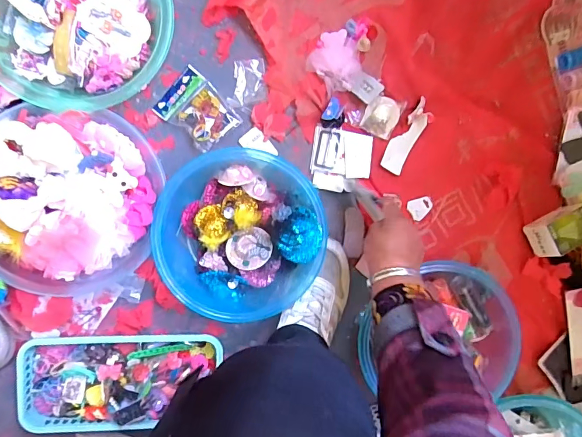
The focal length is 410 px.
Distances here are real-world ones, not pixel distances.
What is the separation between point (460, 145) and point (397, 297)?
321 millimetres

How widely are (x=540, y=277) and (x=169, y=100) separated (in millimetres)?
640

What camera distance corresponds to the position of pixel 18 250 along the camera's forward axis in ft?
1.53

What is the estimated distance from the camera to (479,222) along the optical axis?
25.28 inches

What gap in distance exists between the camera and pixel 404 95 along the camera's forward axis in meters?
0.61

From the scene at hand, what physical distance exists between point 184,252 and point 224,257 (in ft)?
0.20

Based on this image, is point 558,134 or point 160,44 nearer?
point 160,44

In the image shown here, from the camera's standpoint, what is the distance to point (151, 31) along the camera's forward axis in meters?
0.55

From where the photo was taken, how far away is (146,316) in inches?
23.50

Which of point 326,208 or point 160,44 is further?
point 326,208

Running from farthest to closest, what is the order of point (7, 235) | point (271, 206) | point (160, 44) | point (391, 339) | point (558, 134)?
point (558, 134) → point (271, 206) → point (160, 44) → point (7, 235) → point (391, 339)

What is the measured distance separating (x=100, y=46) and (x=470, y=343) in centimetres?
65.6

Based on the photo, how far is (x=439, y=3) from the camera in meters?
0.61

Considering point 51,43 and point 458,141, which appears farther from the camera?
point 458,141

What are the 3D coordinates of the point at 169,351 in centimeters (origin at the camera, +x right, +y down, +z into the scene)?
(-17.6, 19.2, 58.7)

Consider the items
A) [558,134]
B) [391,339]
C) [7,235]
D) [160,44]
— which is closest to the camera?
[391,339]

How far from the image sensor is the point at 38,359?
1.819ft

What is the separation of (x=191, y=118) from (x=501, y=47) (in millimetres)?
484

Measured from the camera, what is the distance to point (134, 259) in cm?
53.3

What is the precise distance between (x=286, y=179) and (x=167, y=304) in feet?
0.83

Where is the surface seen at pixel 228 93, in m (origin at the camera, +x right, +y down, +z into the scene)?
(-0.090, -0.181, 0.587)

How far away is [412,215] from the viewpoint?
63.4cm

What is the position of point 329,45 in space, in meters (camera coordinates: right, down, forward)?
(0.056, -0.249, 0.585)
